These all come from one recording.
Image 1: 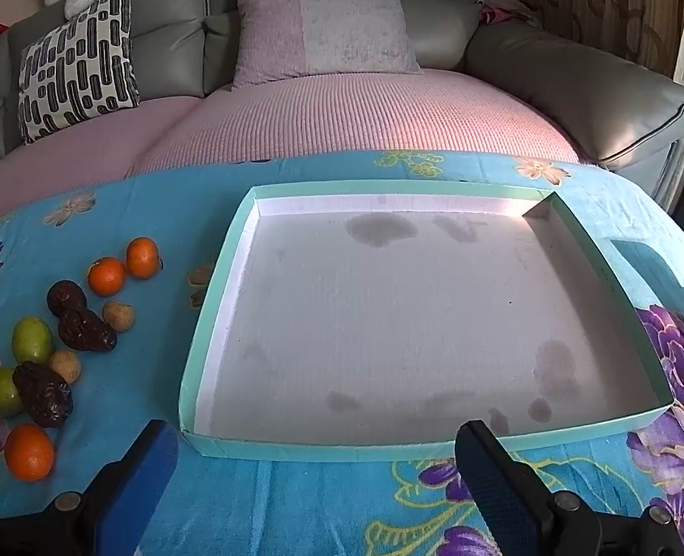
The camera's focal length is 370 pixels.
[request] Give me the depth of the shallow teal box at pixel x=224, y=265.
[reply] I'd say 25.3 cm.
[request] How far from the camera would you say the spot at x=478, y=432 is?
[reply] Roughly 9.4 cm.
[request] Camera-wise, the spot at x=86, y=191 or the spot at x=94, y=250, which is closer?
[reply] Pretty sure it's the spot at x=94, y=250.
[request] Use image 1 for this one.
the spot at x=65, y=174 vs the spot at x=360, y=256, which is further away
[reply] I think the spot at x=65, y=174.
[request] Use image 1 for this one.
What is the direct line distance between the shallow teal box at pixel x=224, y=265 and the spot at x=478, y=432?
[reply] Close to 20.7 cm.
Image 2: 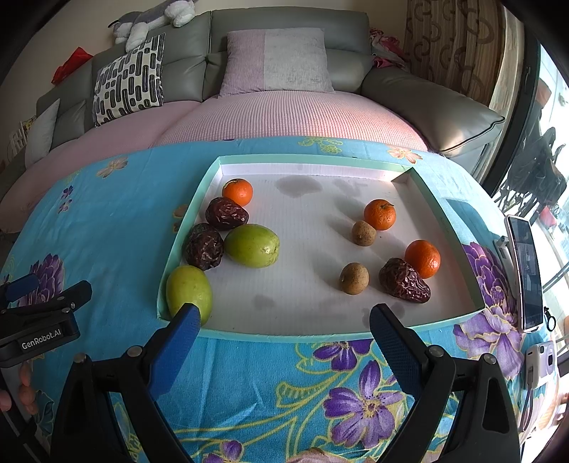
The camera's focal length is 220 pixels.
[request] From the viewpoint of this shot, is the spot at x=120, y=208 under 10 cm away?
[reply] No
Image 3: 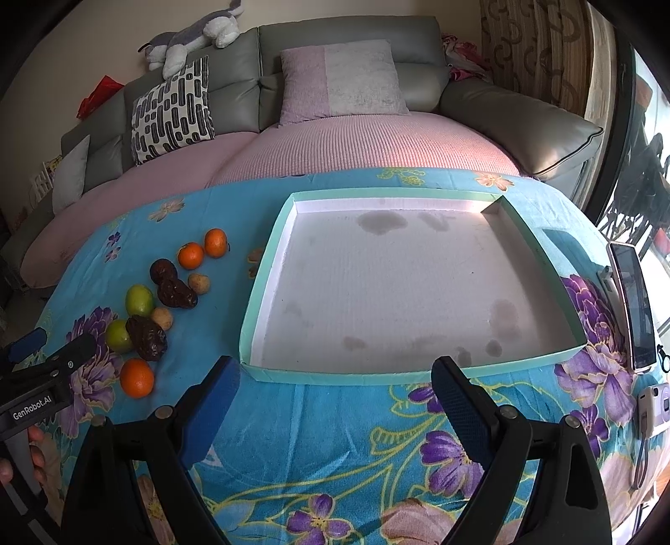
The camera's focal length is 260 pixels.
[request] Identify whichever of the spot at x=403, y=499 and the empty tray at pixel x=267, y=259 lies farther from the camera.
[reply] The more distant is the empty tray at pixel x=267, y=259.
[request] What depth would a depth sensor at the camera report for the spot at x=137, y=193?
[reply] The camera is 53.1 cm from the spot at x=137, y=193.
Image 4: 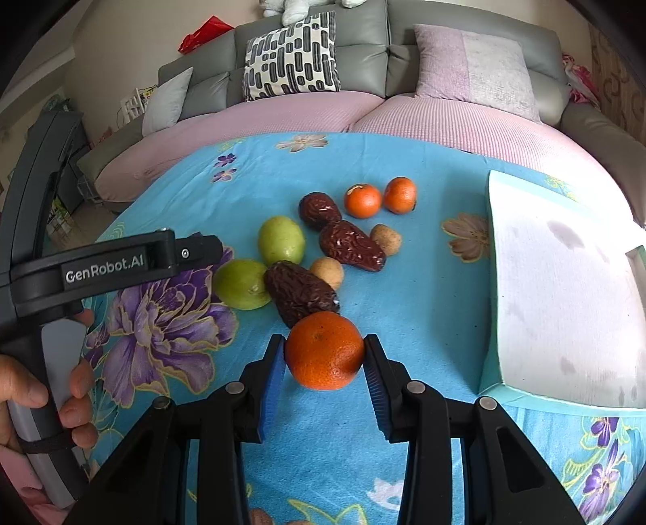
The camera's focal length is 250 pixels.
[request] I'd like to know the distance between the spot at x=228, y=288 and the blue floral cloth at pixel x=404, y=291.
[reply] They're about 12.5 cm apart.
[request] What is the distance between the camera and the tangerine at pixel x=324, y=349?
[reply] Maybe 10.4 cm.
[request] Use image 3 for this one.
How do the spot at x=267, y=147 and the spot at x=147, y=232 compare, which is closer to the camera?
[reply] The spot at x=147, y=232 is in front.
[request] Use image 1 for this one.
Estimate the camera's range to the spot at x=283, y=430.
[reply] Roughly 19.0 cm from the viewpoint.
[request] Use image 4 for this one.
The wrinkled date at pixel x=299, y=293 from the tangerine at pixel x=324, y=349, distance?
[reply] I'd say 5.1 cm.
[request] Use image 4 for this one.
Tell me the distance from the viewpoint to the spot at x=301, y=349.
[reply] Close to 10.7 cm.
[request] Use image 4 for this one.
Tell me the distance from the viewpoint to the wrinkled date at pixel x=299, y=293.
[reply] Looks like 14.8 cm.
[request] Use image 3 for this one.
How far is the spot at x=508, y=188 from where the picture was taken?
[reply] Close to 34.6 cm.
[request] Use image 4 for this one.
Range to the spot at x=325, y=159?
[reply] Estimated at 31.4 cm.
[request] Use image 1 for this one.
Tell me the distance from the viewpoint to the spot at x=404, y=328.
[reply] Close to 23.9 cm.
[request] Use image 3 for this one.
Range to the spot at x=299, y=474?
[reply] I'd say 14.0 cm.
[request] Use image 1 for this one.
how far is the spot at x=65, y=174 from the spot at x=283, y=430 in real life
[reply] Around 62.5 cm, point to point.
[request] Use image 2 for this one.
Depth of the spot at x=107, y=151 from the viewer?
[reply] 42.7 cm or so.
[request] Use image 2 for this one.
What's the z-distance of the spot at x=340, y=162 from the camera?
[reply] It's roughly 28.3 cm from the lens.
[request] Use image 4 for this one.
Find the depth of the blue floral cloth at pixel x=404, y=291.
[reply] Close to 17.0 cm.
